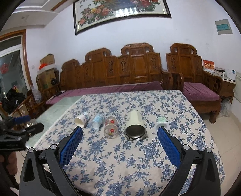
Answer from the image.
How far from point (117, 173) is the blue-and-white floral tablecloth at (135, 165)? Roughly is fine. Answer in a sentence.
My estimate is 7cm.

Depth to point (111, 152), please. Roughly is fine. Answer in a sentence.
Its depth is about 33cm.

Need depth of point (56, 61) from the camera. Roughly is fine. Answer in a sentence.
That's 176cm.

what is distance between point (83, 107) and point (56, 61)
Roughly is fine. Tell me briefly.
194cm

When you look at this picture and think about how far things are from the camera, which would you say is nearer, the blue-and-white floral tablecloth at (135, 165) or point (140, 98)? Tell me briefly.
The blue-and-white floral tablecloth at (135, 165), it seems.

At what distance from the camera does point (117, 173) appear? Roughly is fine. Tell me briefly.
Looks like 25cm.

